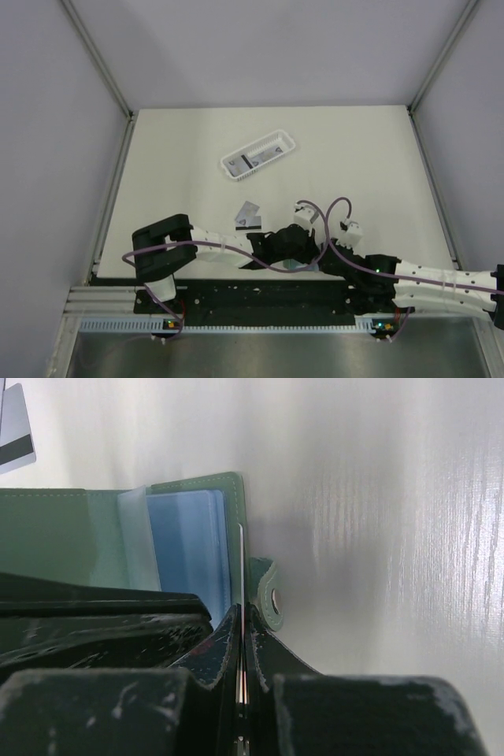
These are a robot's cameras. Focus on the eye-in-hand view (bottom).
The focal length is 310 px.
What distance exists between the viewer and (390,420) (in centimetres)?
11.9

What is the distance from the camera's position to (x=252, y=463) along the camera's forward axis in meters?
0.15

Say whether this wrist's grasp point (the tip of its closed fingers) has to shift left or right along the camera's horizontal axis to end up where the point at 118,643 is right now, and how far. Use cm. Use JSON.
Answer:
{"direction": "left", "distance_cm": 3.7}

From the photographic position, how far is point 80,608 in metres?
0.09

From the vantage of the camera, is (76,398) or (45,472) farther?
(45,472)

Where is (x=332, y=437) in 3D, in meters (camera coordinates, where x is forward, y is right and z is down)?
(0.129, 0.034, -0.056)

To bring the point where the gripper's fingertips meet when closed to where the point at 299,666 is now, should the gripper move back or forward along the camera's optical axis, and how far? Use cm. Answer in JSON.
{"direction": "back", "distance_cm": 6.9}

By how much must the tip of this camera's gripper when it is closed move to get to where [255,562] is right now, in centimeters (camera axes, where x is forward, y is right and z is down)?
(0.2, 0.5, -2.4)

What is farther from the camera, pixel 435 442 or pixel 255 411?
pixel 255 411

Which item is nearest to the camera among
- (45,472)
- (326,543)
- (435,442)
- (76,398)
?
(435,442)

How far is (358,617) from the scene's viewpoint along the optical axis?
0.14 m

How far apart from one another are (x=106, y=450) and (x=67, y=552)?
6.8 centimetres

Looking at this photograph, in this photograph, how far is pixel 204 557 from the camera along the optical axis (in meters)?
0.16

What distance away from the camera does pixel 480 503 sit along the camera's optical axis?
4.37 inches

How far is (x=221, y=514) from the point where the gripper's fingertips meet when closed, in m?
0.05

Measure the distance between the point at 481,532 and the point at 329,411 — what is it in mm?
76

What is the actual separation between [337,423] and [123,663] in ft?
0.40

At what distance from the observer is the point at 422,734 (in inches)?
1.18

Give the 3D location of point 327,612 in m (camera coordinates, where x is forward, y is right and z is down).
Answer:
(0.143, 0.035, 0.020)

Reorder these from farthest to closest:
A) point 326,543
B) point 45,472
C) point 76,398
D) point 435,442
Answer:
point 45,472
point 76,398
point 326,543
point 435,442

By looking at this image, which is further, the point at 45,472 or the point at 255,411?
the point at 45,472

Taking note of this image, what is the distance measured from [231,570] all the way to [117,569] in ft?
0.23

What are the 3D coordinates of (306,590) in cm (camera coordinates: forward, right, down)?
(14.6, 2.6, 1.0)

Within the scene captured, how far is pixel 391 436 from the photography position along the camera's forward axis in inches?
4.71

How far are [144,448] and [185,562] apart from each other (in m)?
0.07

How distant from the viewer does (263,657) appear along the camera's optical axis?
8.5cm

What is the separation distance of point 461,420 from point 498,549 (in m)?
0.05
